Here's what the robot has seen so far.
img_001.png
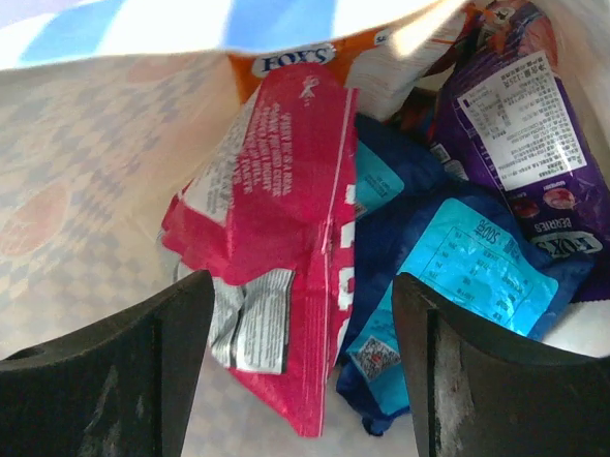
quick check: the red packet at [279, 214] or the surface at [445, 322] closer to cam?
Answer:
the surface at [445, 322]
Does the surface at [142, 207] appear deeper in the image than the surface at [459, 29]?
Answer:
yep
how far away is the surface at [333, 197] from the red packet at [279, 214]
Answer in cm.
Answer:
2.7 cm
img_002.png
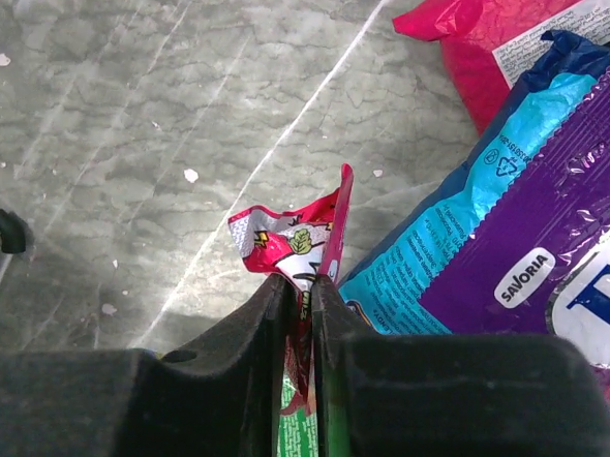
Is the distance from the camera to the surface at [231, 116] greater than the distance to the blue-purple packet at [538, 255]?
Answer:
yep
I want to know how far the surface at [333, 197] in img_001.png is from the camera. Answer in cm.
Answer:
19.8 cm
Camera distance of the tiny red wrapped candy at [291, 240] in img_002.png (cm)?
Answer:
14.3 cm
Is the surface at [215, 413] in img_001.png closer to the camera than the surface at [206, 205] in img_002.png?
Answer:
nope
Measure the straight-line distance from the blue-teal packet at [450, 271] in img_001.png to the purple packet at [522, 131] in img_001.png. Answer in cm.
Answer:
8.5 cm
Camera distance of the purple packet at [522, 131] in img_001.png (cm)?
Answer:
21.6 cm
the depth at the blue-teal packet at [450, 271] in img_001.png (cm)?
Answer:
22.2 cm
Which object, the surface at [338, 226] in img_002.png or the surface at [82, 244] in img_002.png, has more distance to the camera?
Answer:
the surface at [82, 244] in img_002.png
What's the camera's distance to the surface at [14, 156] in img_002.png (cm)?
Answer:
22.2 cm
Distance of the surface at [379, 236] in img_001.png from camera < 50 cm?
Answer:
yep
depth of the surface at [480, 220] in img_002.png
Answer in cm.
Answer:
14.0 cm
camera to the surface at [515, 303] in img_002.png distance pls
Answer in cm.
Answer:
13.6 cm
